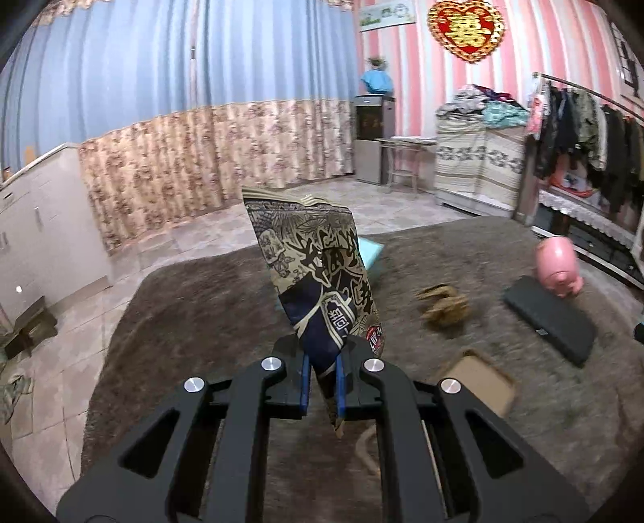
**distance camera the spot at (293, 103)
A: 2.15m
B: 3.85m**
A: 2.15m

**depth from camera for the spot at (467, 427)
A: 0.04m
B: 0.07m
C: 0.12m
D: 0.19m**
A: 0.04m

**Estimate the distance between the camera and the spot at (415, 204).
A: 11.47m
B: 6.50m
C: 3.68m
D: 2.09m**
D: 2.09m

**camera to the spot at (359, 214) distance pls
A: 1.89m
B: 0.86m
C: 4.14m
D: 9.07m**
A: 1.89m

**Let me check the distance from the spot at (147, 220) to the spot at (415, 204).
A: 2.32m
B: 0.85m
C: 0.51m
D: 1.40m**
A: 2.32m

**Which one is deeper in the image, the spot at (147, 220) or the spot at (354, 271)?
A: the spot at (354, 271)
B: the spot at (147, 220)**
B: the spot at (147, 220)

